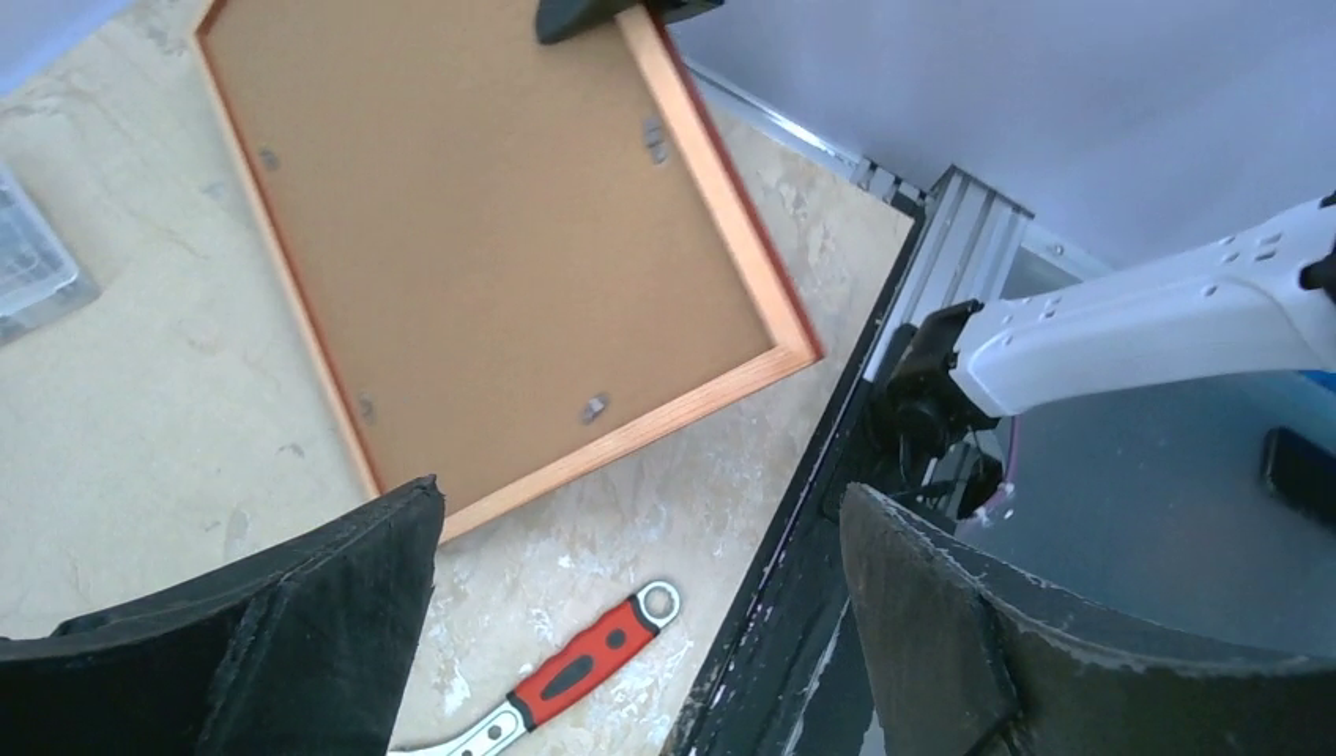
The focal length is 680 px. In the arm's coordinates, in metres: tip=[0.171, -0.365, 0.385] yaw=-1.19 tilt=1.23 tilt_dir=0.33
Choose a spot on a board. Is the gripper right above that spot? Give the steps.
Board: pixel (526, 263)
Spot straight below the gripper: (581, 607)
Gap right in the image ≈ -0.046 m
Gap up in the image ≈ 0.169 m
Image right, in the arm's axes = (cos(yaw), sin(yaw)) = (cos(-1.19), sin(-1.19)) = (0.372, -0.928)
Image up, in the arm's axes = (-sin(yaw), cos(yaw)) = (0.928, 0.372)
Move = gap right × image right + gap up × image up = -0.046 × (0.372, -0.928) + 0.169 × (0.928, 0.372) = (0.140, 0.106) m
New position = tip + move = (0.171, -0.365) + (0.140, 0.106) = (0.311, -0.259) m
Distance to move = √(0.140² + 0.106²) = 0.176 m
Lined up (within 0.02 m)? 0.176 ≥ 0.02, so no
